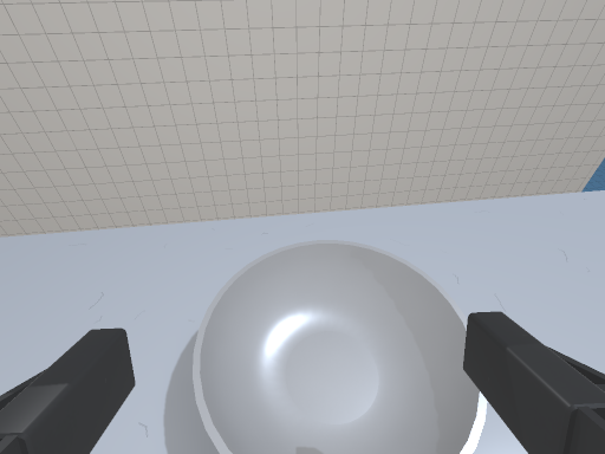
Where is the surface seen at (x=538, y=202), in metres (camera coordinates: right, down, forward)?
(0.208, -0.021, 0.287)

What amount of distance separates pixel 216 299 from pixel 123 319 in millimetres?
80

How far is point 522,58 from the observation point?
0.45m

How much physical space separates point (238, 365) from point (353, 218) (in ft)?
0.50

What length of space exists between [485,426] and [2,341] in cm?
26.4

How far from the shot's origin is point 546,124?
528 millimetres

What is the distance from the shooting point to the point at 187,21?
379 millimetres

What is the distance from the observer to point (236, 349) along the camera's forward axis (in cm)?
16.6

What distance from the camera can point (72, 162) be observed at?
473 mm

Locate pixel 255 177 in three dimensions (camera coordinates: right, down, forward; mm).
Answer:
(-76, -80, 527)

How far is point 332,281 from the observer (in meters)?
0.20

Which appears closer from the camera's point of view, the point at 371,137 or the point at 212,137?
the point at 212,137

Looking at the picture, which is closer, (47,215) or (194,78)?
(194,78)

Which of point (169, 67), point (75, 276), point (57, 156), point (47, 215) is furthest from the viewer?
point (47, 215)

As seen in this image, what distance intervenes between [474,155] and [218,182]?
1.416 feet

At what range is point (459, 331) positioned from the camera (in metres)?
0.15

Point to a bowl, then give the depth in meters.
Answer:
[334,357], 0.176 meters

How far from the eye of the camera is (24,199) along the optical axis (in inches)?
19.78
